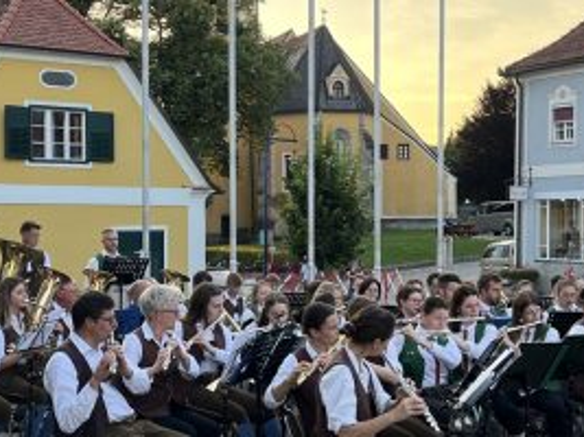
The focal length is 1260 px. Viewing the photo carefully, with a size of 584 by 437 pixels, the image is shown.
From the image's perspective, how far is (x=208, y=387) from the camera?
365 inches

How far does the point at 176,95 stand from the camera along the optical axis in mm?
36672

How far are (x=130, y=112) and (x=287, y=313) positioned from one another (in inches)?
599

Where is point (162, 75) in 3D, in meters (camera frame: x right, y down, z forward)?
(-3.70, -4.11, 35.90)

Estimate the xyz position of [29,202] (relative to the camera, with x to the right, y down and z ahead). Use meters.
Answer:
(-4.97, -0.31, 23.61)

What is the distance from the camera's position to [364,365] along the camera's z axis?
669 cm

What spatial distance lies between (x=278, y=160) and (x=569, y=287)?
166 ft

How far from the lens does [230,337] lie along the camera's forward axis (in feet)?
31.9

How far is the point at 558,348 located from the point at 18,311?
4146mm

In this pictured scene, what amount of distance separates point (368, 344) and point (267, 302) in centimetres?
410

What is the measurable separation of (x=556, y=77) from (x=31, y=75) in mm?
14816

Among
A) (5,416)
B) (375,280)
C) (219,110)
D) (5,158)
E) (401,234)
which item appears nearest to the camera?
(5,416)

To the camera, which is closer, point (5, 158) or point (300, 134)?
point (5, 158)

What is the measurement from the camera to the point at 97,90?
24497 millimetres

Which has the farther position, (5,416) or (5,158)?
(5,158)

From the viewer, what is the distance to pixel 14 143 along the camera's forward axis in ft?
76.5

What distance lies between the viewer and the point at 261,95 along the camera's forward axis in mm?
39892

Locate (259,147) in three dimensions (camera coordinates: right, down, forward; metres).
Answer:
(-1.27, -2.75, 48.61)

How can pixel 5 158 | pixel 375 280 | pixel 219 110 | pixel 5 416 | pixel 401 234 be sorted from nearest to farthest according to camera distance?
pixel 5 416 < pixel 375 280 < pixel 5 158 < pixel 219 110 < pixel 401 234

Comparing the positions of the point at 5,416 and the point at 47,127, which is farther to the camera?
the point at 47,127

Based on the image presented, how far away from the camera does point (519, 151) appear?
3407 cm

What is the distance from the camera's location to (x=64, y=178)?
2402cm

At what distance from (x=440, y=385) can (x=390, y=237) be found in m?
45.0
